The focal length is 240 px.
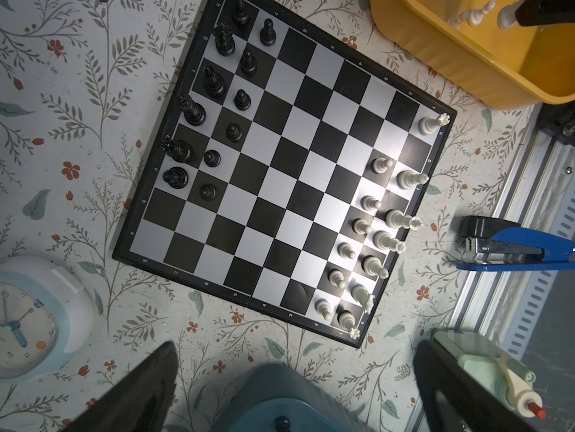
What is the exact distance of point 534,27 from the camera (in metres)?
0.285

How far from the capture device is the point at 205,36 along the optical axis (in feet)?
0.773

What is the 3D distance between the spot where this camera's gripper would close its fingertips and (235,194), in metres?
0.182

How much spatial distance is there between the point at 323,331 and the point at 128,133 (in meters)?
0.287

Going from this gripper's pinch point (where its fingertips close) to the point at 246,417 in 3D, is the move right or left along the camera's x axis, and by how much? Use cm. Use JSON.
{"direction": "left", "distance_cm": 4.0}

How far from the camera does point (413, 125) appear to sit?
0.872 ft

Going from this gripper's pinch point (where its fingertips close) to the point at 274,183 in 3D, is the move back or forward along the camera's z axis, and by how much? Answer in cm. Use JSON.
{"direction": "forward", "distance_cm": 16.1}

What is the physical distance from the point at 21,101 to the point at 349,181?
12.96 inches

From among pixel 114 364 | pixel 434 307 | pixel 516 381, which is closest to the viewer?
pixel 516 381

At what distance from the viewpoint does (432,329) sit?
12.20 inches

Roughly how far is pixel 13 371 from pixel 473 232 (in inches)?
19.14

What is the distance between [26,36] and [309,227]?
31.8 cm

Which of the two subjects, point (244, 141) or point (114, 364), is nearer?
point (244, 141)

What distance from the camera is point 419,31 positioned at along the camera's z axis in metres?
0.231

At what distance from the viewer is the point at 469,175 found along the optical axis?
296 millimetres

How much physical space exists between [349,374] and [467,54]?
352 mm

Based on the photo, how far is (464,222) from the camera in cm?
29.8

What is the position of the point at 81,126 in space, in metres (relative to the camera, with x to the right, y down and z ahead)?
(-0.203, -0.082, 0.246)

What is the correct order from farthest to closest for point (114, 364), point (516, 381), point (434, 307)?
point (434, 307) > point (114, 364) > point (516, 381)

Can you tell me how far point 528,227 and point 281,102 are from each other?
0.355 metres

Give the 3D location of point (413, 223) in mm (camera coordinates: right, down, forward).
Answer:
(124, 7, 233)

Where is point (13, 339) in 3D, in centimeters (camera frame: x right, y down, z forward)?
(-24.9, 10.5, 22.9)

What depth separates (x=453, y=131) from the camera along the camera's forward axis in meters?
0.289

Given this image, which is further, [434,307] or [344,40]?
[434,307]

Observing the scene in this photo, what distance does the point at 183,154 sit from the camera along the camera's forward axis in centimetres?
23.3

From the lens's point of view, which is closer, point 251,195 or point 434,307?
point 251,195

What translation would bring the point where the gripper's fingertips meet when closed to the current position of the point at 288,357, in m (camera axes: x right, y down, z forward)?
(0.000, 0.108, 0.197)
